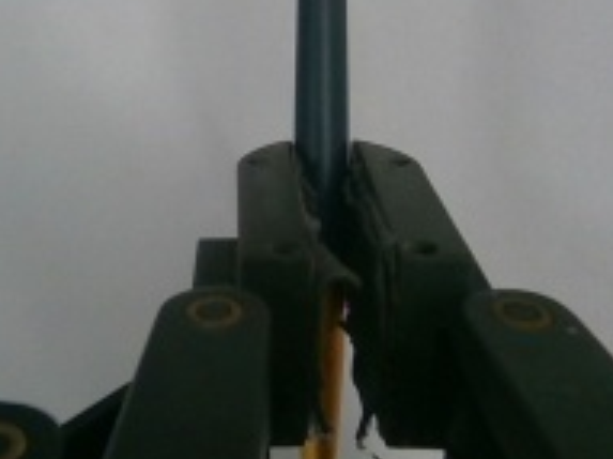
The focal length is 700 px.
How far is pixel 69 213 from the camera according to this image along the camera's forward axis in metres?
0.164

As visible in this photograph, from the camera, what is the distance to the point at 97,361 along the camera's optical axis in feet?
0.529

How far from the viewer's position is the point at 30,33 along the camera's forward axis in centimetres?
16.7

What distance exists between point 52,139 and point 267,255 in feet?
0.357

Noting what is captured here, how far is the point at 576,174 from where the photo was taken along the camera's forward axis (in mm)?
163

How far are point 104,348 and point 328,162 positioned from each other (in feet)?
0.294

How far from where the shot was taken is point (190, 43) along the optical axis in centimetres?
16.7

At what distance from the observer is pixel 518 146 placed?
0.537 ft

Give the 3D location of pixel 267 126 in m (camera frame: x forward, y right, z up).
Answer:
(0.165, -0.009, 0.025)

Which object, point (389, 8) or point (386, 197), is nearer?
point (386, 197)

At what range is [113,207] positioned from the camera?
0.538ft

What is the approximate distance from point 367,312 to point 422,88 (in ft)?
0.310

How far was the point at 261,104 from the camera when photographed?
0.542ft

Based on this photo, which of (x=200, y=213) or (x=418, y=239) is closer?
(x=418, y=239)

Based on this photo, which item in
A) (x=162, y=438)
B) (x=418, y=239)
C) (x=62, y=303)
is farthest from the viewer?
(x=62, y=303)

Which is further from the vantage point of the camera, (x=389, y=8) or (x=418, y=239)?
(x=389, y=8)

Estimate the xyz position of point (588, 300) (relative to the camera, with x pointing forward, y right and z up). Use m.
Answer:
(0.161, 0.062, -0.015)

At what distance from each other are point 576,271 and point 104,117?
0.115 meters

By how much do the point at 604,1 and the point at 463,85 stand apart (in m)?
0.039

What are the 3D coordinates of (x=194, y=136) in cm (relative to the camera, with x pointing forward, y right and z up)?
(16.5, -2.7, 2.2)

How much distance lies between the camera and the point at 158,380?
0.061 m

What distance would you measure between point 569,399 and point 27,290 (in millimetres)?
134

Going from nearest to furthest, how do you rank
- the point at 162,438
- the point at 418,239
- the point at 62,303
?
the point at 162,438, the point at 418,239, the point at 62,303
